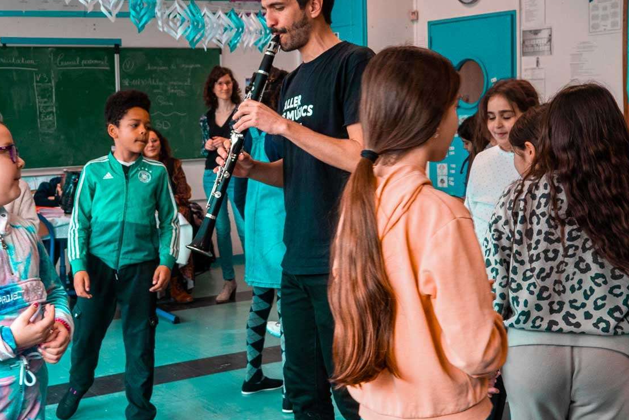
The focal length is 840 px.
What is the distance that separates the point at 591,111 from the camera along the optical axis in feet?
6.10

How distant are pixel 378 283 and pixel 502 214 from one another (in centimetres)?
61

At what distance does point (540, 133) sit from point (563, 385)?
0.58m

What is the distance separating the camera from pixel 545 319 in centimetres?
186

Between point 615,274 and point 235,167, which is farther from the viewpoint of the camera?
point 235,167

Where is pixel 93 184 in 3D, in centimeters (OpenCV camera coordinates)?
(-89, -10, 328)

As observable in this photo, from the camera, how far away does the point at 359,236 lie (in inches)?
57.5

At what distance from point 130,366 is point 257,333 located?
0.71 m

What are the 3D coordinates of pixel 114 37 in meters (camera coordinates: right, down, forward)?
(-1.59, -1.38, 6.50)

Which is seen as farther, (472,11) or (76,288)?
(472,11)

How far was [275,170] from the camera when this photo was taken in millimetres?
2501

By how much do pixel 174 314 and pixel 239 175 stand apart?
3.00 meters

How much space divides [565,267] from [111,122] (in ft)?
6.62

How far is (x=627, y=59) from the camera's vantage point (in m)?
5.32

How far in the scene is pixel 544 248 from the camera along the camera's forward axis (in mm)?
1876

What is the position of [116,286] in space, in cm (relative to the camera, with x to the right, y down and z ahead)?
(-80, 31, 331)

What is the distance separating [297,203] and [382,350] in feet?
2.80

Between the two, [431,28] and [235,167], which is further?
[431,28]

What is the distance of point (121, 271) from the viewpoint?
3297 millimetres

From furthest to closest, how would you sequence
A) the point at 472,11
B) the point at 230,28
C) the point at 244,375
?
the point at 472,11
the point at 230,28
the point at 244,375

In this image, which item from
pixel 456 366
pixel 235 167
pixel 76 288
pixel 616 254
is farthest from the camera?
pixel 76 288

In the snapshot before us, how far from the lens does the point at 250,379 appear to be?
3.82 meters

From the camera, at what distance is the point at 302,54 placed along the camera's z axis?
7.89 ft
